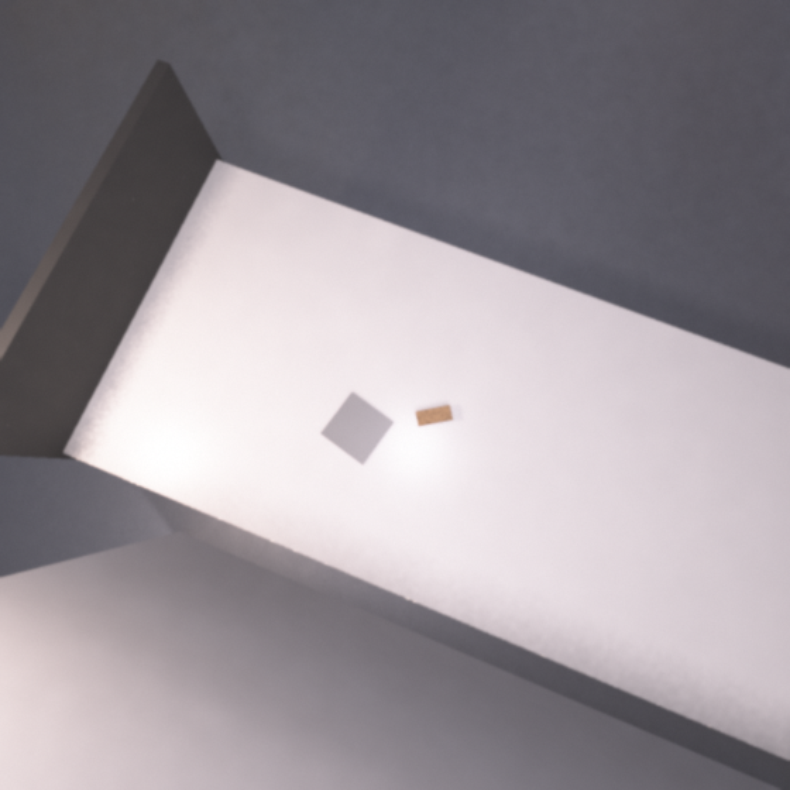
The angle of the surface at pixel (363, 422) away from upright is 90°.
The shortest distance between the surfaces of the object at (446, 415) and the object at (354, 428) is 37 millimetres.
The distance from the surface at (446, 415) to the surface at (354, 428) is 153 millimetres.
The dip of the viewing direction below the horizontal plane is 80°.
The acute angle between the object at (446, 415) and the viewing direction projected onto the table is 79°.
